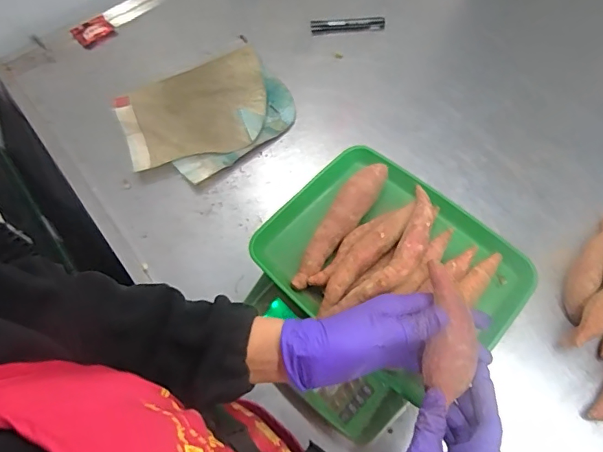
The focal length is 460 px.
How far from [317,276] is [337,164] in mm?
162

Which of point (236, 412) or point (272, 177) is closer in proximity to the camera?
point (236, 412)

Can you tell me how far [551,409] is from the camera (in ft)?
1.78

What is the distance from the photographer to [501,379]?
1.853 feet

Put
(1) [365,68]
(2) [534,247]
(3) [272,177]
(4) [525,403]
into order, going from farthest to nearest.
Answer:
(1) [365,68] → (3) [272,177] → (2) [534,247] → (4) [525,403]

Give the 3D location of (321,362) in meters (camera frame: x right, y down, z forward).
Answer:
(0.017, 0.114, 0.382)

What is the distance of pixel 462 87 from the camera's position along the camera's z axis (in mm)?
798

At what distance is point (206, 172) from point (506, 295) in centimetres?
47.9

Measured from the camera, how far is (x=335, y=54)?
86.5 cm

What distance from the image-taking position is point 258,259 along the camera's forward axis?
0.55 metres

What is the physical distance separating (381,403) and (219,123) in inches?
19.95

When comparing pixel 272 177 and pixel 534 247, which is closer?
pixel 534 247

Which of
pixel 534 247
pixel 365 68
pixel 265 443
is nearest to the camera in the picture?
pixel 265 443

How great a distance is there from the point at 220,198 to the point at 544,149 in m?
0.53

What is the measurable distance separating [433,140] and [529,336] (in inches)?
13.39

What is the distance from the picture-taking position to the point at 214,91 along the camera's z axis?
770mm

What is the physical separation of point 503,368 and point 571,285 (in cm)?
14.7

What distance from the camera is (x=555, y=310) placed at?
60.3 centimetres

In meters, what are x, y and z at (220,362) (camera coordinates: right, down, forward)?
(-0.064, 0.109, 0.373)

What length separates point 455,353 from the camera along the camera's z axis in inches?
14.87

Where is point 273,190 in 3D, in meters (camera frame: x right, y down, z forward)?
(-0.043, -0.057, 0.742)

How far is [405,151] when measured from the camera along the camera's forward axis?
29.17 inches
